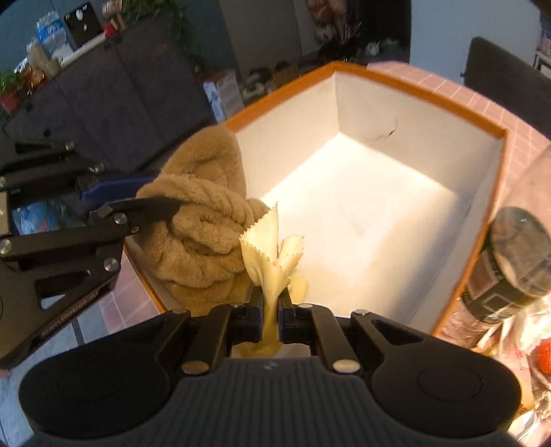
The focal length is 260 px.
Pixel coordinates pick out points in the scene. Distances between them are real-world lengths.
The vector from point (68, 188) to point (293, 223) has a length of 22.2 centimetres.
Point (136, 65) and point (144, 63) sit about 5.1 centimetres from each other.
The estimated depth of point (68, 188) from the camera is 10.6 centimetres.
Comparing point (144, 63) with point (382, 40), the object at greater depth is point (382, 40).
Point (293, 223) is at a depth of 28.3 centimetres.
